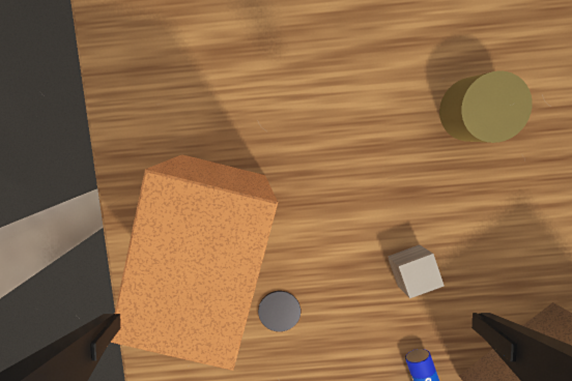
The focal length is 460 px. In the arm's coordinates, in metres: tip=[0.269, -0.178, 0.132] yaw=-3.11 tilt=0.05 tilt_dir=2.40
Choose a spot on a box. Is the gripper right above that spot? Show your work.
Box: pixel (194, 260)
Spot straight below the gripper: (270, 233)
Error right in the image ≈ -0.033 m
Error up in the image ≈ 0.013 m, ignoring height (the point only appears below the landing spot because of the viewpoint)
Image right, in the arm's axes = (cos(yaw), sin(yaw)) = (cos(-3.11), sin(-3.11)) = (-1.000, -0.032)
Image up, in the arm's axes = (-sin(yaw), cos(yaw)) = (0.032, -1.000)
Move = error right × image right + error up × image up = -0.033 × (-1.000, -0.032) + 0.013 × (0.032, -1.000) = (0.033, -0.012) m
Target = tip + move = (0.269, -0.178) + (0.033, -0.012) = (0.302, -0.190) m
Distance to move = √(0.033² + (-0.012)²) = 0.035 m
Lined up (within 0.02 m)? 0.035 ≥ 0.02, so no
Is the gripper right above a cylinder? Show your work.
Cylinder: pixel (486, 108)
Spot straight below the gripper: (270, 233)
Error right in the image ≈ 0.104 m
Error up in the image ≈ 0.067 m
Image right, in the arm's axes = (cos(yaw), sin(yaw)) = (cos(-3.11), sin(-3.11)) = (-1.000, -0.032)
Image up, in the arm's axes = (-sin(yaw), cos(yaw)) = (0.032, -1.000)
Move = error right × image right + error up × image up = 0.104 × (-1.000, -0.032) + 0.067 × (0.032, -1.000) = (-0.102, -0.070) m
Target = tip + move = (0.269, -0.178) + (-0.102, -0.070) = (0.167, -0.248) m
Distance to move = √((-0.102)² + (-0.070)²) = 0.124 m
Lined up (within 0.02 m)? 0.124 ≥ 0.02, so no
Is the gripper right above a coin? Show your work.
Coin: pixel (279, 311)
Spot straight below the gripper: (270, 233)
Error right in the image ≈ 0.005 m
Error up in the image ≈ -0.046 m
Image right, in the arm's axes = (cos(yaw), sin(yaw)) = (cos(-3.11), sin(-3.11)) = (-1.000, -0.032)
Image up, in the arm's axes = (-sin(yaw), cos(yaw)) = (0.032, -1.000)
Move = error right × image right + error up × image up = 0.005 × (-1.000, -0.032) + (-0.046) × (0.032, -1.000) = (-0.006, 0.046) m
Target = tip + move = (0.269, -0.178) + (-0.006, 0.046) = (0.263, -0.132) m
Distance to move = √((-0.006)² + 0.046²) = 0.046 m
Lined up (within 0.02 m)? 0.046 ≥ 0.02, so no
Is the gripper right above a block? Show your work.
Block: pixel (416, 270)
Spot straight below the gripper: (270, 233)
Error right in the image ≈ 0.076 m
Error up in the image ≈ -0.017 m
Image right, in the arm's axes = (cos(yaw), sin(yaw)) = (cos(-3.11), sin(-3.11)) = (-1.000, -0.032)
Image up, in the arm's axes = (-sin(yaw), cos(yaw)) = (0.032, -1.000)
Move = error right × image right + error up × image up = 0.076 × (-1.000, -0.032) + (-0.017) × (0.032, -1.000) = (-0.077, 0.015) m
Target = tip + move = (0.269, -0.178) + (-0.077, 0.015) = (0.192, -0.163) m
Distance to move = √((-0.077)² + 0.015²) = 0.078 m
Lined up (within 0.02 m)? 0.078 ≥ 0.02, so no
